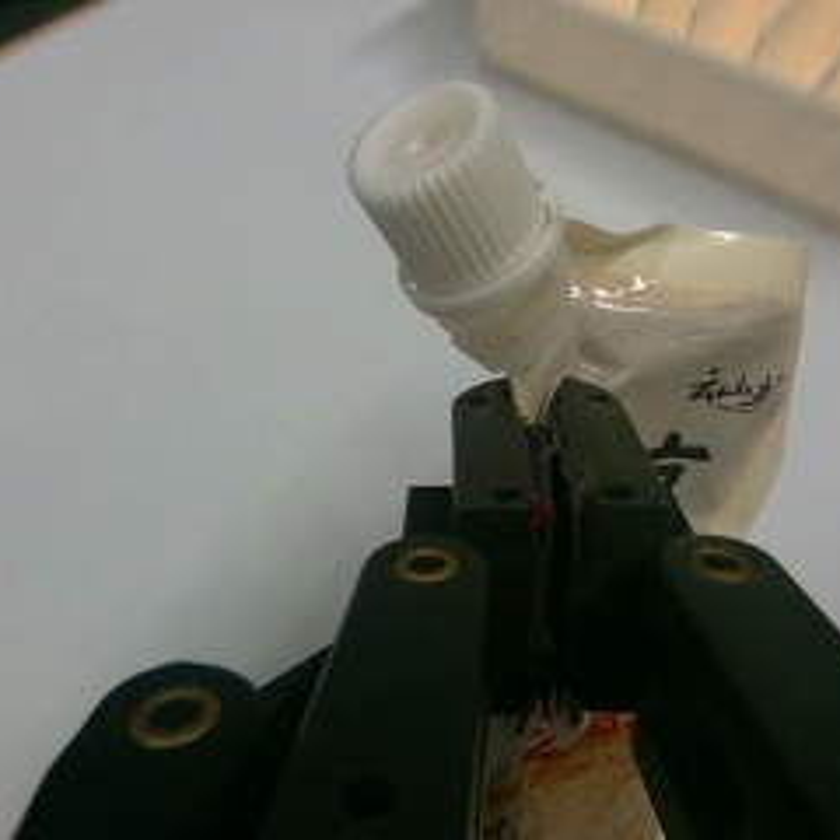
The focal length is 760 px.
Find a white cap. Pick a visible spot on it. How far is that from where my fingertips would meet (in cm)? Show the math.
Where the fingertips would meet: at (523, 470), depth ≈ 11.4 cm
White cap: at (467, 215), depth ≈ 8.9 cm
Ahead = object depth - fingertip depth = 8.9 - 11.4 = -2.5 cm
Right of the fingertips ≈ -0.9 cm
Down from the fingertips ≈ -3.1 cm
Distance = sqrt(ahead^2 + right^2 + down^2) = sqrt((-2.5)^2 + (-0.9)^2 + (-3.1)^2) = 4.1 cm
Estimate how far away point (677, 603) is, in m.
0.07
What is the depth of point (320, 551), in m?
0.22
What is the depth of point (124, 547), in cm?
21.9
